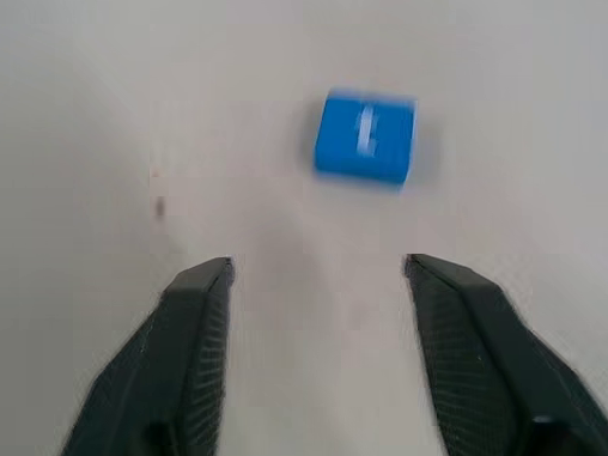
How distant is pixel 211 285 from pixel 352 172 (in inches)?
3.56

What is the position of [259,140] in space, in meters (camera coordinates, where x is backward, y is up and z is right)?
(-0.175, 0.032, -0.017)

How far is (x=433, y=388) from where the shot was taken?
8.7 cm

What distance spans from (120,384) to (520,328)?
57 millimetres

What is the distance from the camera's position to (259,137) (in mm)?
176

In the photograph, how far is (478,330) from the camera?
0.068 metres

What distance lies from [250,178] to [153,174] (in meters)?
0.037

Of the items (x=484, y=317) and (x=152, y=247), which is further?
(x=152, y=247)

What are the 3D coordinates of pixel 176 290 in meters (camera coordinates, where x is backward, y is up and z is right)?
(-0.078, -0.010, -0.021)

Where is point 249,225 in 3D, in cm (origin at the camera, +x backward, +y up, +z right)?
(-15.9, 0.1, -1.8)

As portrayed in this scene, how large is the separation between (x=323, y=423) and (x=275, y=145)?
105 mm

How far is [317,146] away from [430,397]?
9.1cm

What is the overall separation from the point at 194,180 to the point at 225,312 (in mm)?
94

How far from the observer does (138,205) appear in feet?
0.548

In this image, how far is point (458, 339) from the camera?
74 millimetres

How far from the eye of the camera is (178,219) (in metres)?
0.163

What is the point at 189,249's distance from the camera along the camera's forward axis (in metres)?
0.156

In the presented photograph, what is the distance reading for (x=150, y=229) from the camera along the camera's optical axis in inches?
6.38

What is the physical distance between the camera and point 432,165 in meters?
0.164
